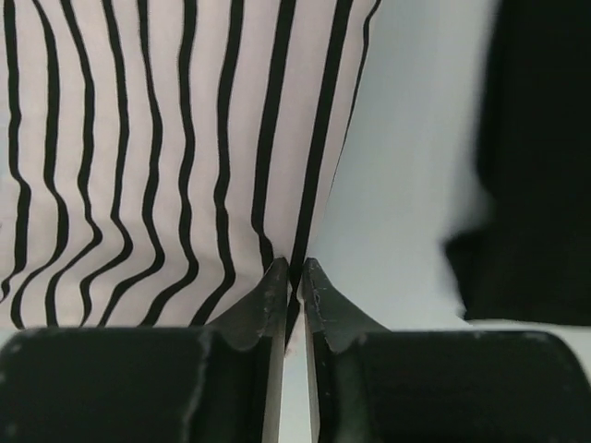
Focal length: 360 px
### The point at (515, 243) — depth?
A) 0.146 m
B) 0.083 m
A

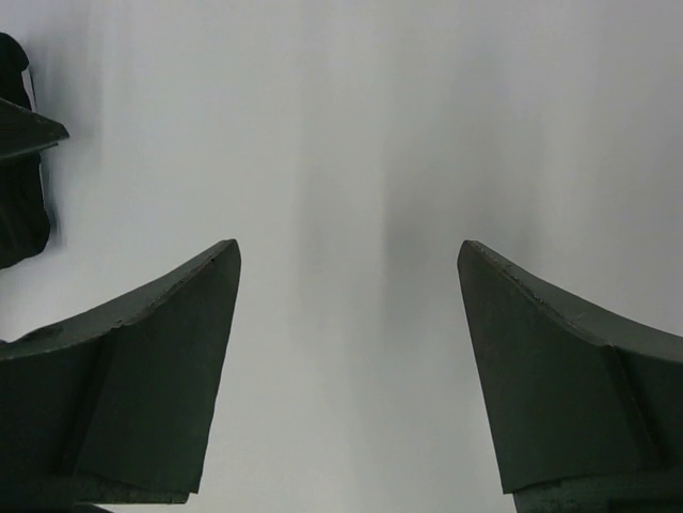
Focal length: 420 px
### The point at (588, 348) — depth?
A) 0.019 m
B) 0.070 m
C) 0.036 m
B

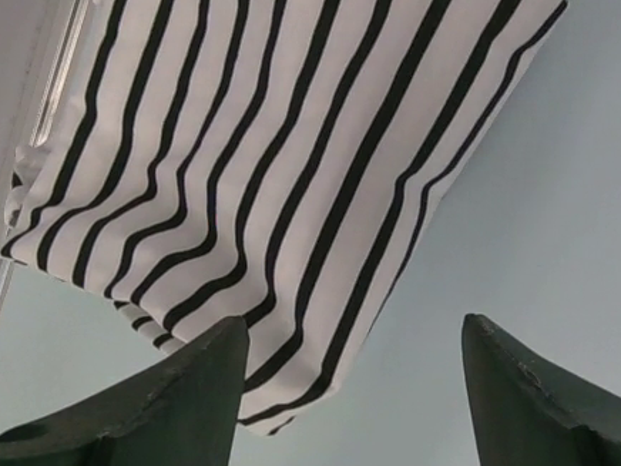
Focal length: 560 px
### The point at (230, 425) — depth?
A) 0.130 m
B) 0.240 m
A

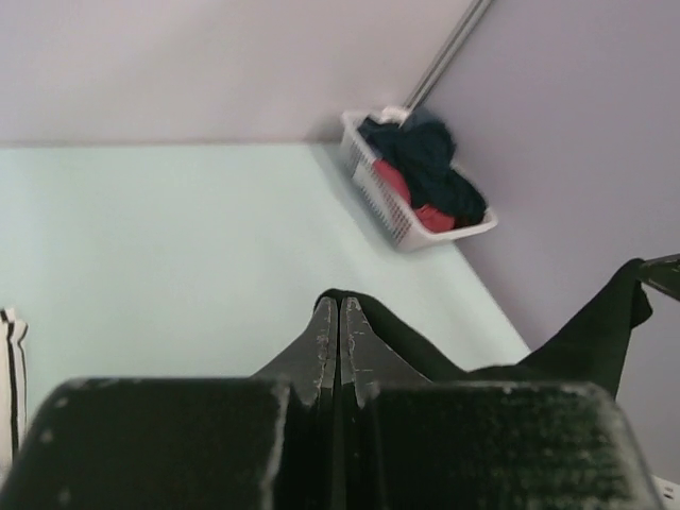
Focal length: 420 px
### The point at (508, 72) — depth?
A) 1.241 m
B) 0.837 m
B

